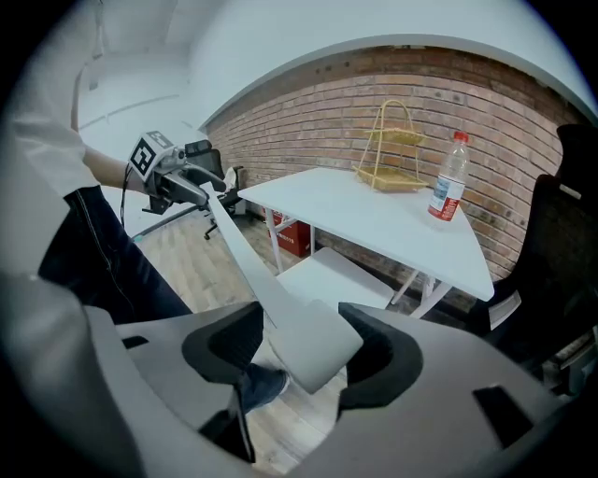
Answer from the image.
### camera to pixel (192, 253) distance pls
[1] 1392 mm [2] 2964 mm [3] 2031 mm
1

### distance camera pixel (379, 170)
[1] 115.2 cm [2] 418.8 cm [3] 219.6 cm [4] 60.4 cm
4

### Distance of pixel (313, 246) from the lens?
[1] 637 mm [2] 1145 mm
2

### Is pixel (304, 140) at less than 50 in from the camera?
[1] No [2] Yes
2

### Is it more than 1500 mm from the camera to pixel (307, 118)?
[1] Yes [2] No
2

